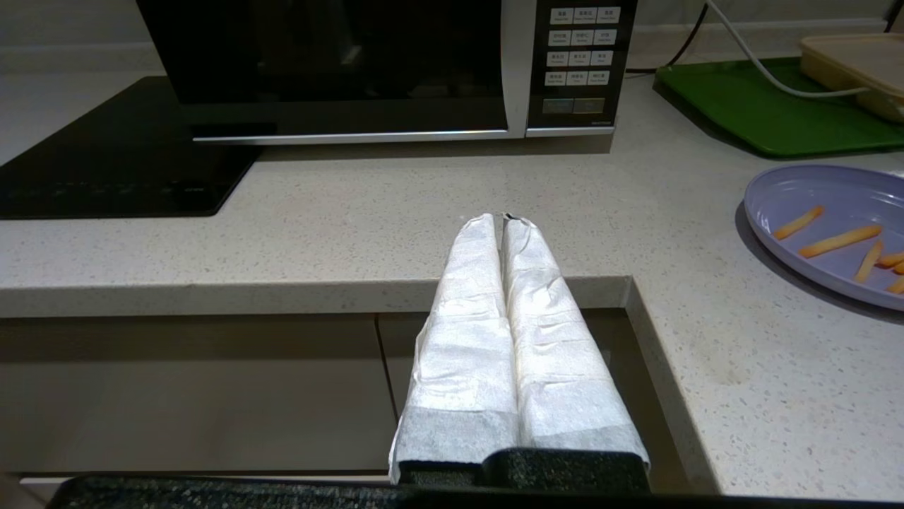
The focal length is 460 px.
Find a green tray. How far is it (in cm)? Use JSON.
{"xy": [789, 126], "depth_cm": 56.0}
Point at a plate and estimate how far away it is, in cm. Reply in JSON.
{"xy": [858, 193], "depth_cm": 43.9}
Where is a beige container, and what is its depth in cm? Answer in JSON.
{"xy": [845, 61], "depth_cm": 62.3}
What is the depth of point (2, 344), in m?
0.465
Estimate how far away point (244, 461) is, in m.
0.630
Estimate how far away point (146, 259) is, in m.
0.421
